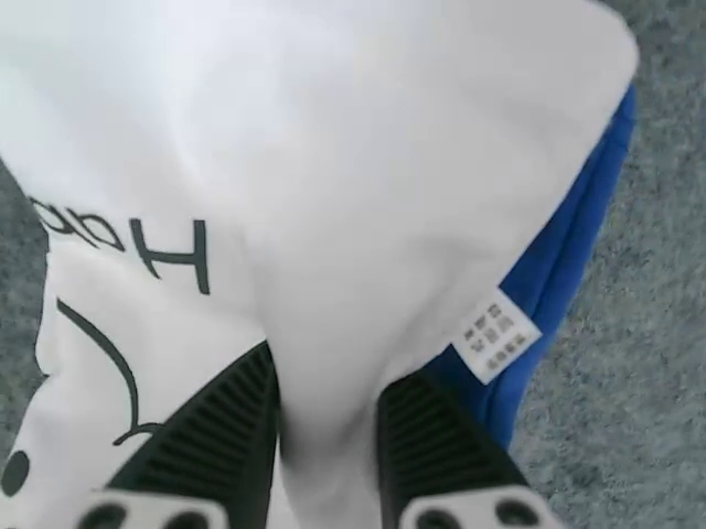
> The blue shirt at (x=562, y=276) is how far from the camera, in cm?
It's roughly 13.7 centimeters from the lens.
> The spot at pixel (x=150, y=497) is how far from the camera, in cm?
It's roughly 7.5 centimeters from the lens.
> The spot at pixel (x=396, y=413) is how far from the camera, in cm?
It's roughly 10.2 centimeters from the lens.
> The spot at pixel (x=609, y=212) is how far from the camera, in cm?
It's roughly 19.1 centimeters from the lens.
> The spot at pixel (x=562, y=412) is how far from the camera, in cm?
It's roughly 21.2 centimeters from the lens.
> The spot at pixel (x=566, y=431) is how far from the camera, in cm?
It's roughly 21.4 centimeters from the lens.
